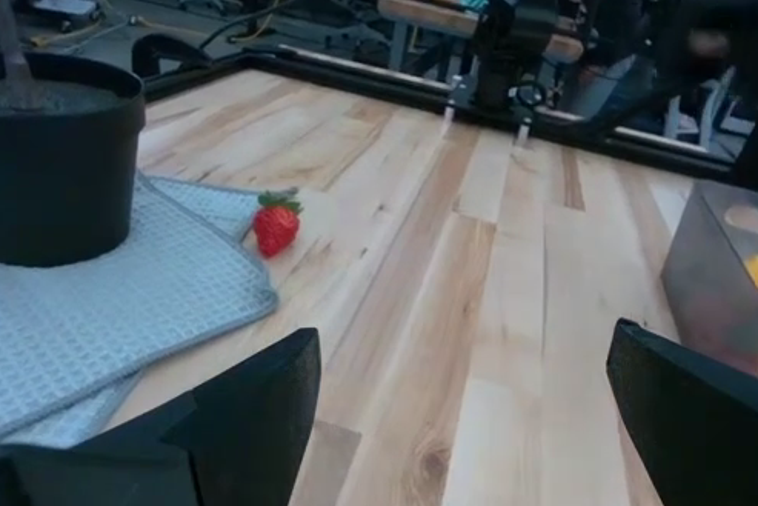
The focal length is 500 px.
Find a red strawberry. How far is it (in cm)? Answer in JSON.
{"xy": [275, 219], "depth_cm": 36.2}
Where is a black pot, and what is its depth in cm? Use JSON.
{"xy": [29, 171], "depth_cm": 26.0}
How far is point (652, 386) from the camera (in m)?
0.088
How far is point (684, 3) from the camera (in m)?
0.295
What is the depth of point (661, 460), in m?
0.087
